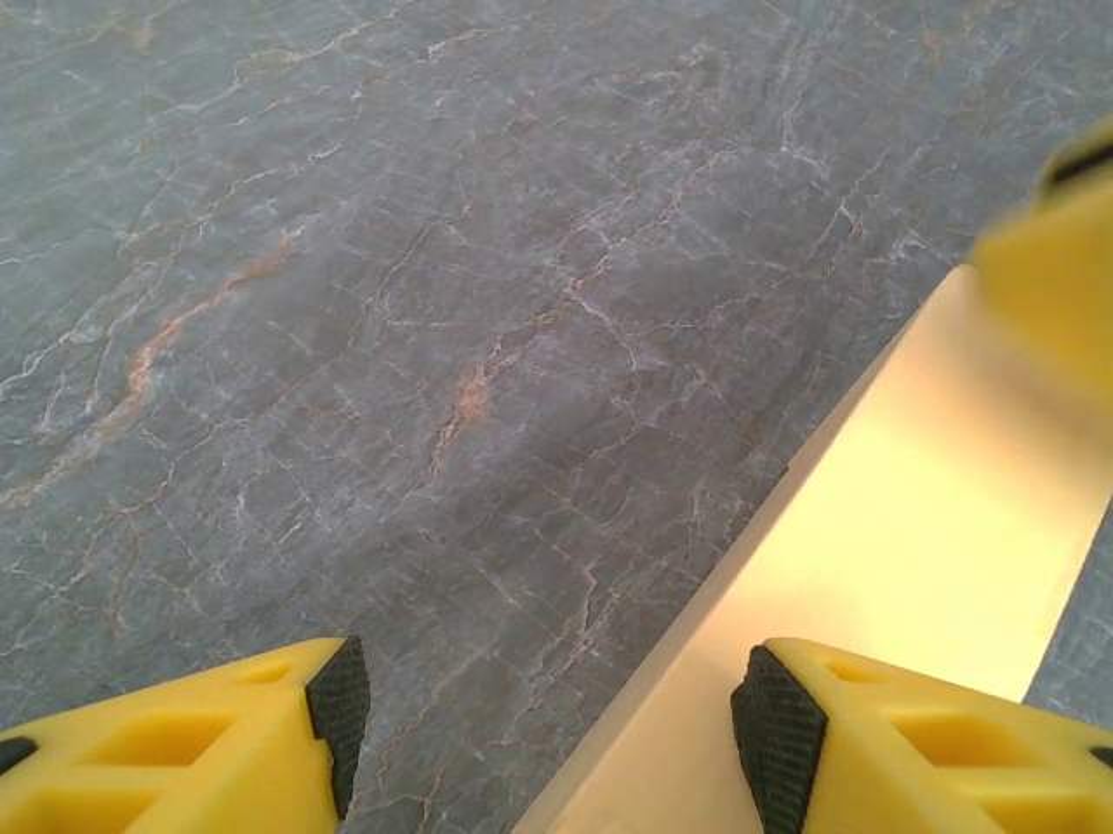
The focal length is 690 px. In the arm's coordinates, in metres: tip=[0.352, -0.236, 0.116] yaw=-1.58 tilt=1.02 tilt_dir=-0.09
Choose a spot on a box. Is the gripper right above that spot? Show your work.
Box: pixel (913, 539)
Spot straight below the gripper: (510, 756)
Error right in the image ~ 0.062 m
Error up in the image ~ 0.024 m
Image right, in the arm's axes = (cos(yaw), sin(yaw)) = (cos(-1.58), sin(-1.58)) = (-0.009, -1.000)
Image up, in the arm's axes = (-sin(yaw), cos(yaw)) = (1.000, -0.009)
Move = error right * image right + error up * image up = 0.062 * (-0.009, -1.000) + 0.024 * (1.000, -0.009) = (0.023, -0.062) m
New position = tip + move = (0.352, -0.236) + (0.023, -0.062) = (0.375, -0.298) m
Length of the move = sqrt(0.023**2 + (-0.062)**2) = 0.066 m
Lined up (within 0.02 m)? 0.066 >= 0.02, so no
